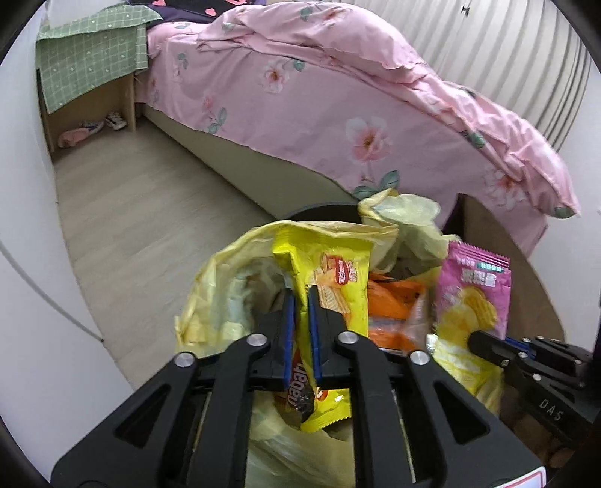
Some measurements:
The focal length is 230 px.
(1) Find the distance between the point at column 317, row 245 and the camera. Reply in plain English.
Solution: 12.8 cm or so.
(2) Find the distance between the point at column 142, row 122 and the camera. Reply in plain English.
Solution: 106.7 cm or so.
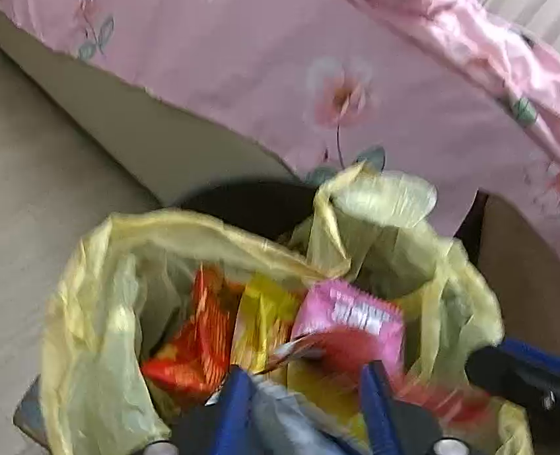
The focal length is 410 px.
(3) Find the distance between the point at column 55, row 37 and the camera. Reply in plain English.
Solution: 77.1 cm or so.
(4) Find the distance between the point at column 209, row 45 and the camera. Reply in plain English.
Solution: 60.3 cm or so.
